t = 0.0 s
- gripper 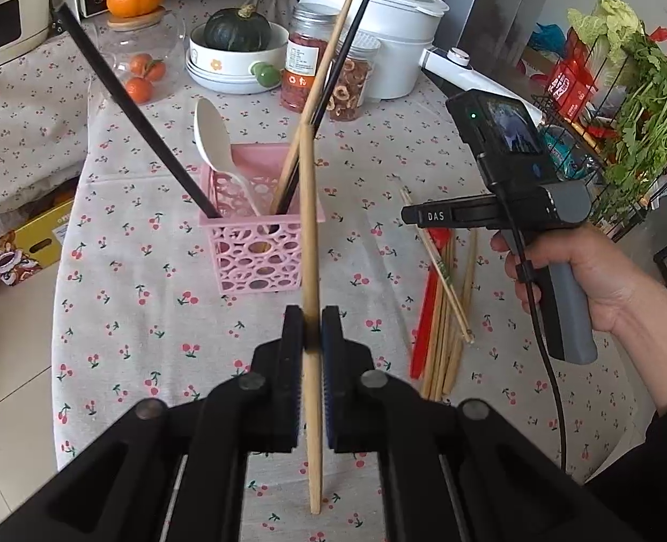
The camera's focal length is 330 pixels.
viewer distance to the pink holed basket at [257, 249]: 22.1 cm
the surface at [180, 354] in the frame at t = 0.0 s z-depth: 22.9 cm
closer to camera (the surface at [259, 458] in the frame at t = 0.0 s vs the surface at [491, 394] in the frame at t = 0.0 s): the surface at [259, 458] in the frame at t = 0.0 s
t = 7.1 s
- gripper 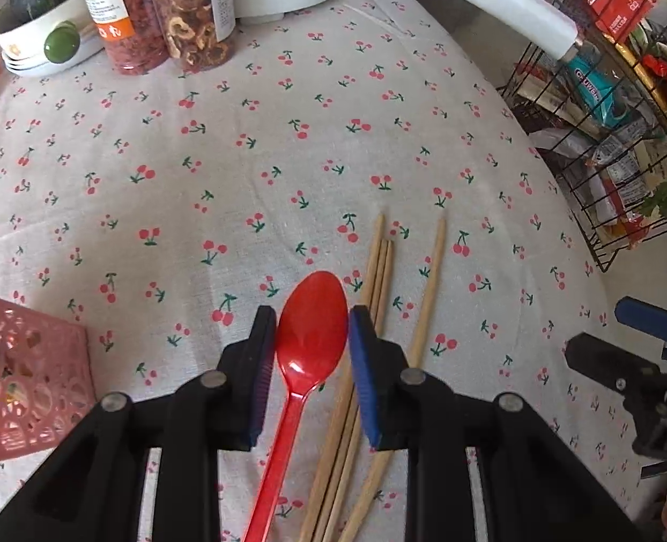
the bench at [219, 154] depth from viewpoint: 19.3 cm
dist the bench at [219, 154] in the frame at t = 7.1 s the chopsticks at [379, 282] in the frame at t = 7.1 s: 12.9 cm
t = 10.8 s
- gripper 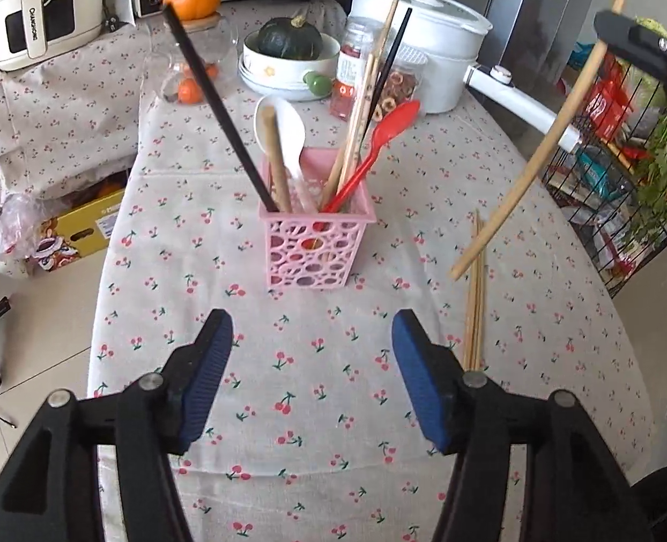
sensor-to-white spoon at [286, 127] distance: 22.1 cm
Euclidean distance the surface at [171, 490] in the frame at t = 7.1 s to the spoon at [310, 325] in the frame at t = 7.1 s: 7.9 cm
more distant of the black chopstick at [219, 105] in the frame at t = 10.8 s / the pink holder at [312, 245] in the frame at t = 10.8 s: the pink holder
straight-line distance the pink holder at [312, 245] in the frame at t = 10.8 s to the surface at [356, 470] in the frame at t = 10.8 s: 17.3 cm
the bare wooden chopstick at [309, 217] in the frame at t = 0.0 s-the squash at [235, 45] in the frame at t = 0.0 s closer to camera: the bare wooden chopstick
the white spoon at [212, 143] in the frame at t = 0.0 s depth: 19.2 cm
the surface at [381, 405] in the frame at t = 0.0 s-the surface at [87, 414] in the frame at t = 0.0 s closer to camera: the surface at [381, 405] in the frame at t = 0.0 s
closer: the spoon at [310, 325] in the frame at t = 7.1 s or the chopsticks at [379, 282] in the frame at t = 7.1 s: the spoon
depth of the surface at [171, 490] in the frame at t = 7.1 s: 4.7 cm
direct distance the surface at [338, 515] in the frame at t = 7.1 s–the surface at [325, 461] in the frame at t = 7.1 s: 3.9 cm
